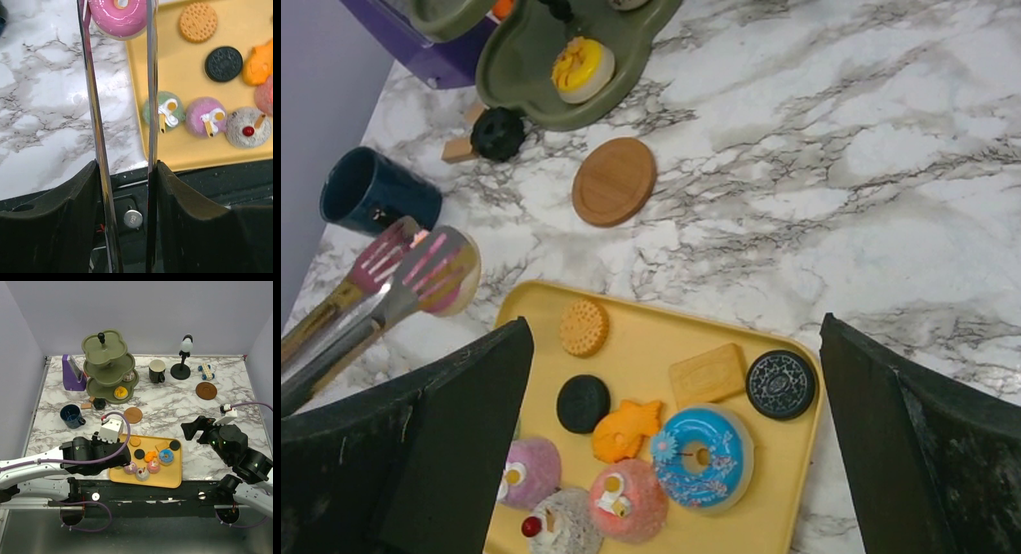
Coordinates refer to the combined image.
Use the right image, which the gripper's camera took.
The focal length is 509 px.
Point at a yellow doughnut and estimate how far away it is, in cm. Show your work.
Position in the image: (578, 67)
Opposite edges: (560, 96), (602, 46)
Size in the image = √((602 − 560)² + (96 − 46)²) = 65 px
Physical size ≈ 6.6 cm
Depth = focal length × physical size ÷ size in the image = 509 × 6.6 ÷ 65 = 51.7 cm
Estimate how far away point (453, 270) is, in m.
0.340
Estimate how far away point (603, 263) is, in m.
0.453
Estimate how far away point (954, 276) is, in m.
0.323
